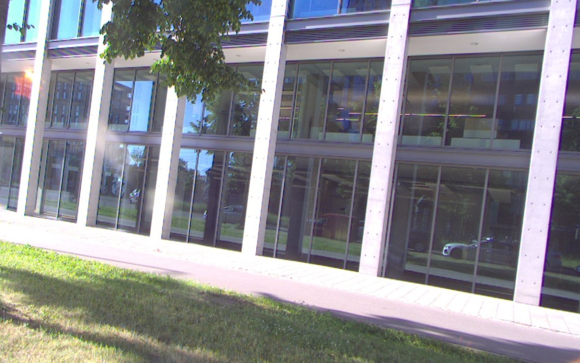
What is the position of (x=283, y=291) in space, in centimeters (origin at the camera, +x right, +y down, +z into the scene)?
(-14, 211, 979)

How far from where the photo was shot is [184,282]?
8.58 metres

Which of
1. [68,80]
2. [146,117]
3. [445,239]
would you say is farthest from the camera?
[68,80]

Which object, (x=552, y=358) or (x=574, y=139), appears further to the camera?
(x=574, y=139)

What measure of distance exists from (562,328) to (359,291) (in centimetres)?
373

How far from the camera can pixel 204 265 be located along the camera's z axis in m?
12.1

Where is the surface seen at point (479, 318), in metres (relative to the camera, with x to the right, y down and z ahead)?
(3.59, 2.54, 9.96)

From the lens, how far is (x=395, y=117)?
14.1m

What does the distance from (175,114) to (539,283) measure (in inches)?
465

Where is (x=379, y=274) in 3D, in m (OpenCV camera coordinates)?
(2.41, 2.48, 13.99)

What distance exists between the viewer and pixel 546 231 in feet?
41.0

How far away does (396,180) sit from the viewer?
1592cm

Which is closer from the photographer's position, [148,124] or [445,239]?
[445,239]

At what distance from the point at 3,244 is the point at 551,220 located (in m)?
13.1

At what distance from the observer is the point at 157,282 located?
8647mm

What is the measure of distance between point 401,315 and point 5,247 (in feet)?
27.9

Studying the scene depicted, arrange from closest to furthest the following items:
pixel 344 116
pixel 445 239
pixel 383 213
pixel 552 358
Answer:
pixel 552 358
pixel 383 213
pixel 445 239
pixel 344 116

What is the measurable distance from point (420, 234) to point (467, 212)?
1.43 meters

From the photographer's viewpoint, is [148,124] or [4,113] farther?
[148,124]

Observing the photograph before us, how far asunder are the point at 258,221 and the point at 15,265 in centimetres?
844

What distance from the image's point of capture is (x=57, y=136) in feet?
71.8

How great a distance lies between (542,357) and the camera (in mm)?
7437

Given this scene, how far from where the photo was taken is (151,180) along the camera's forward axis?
2169 centimetres
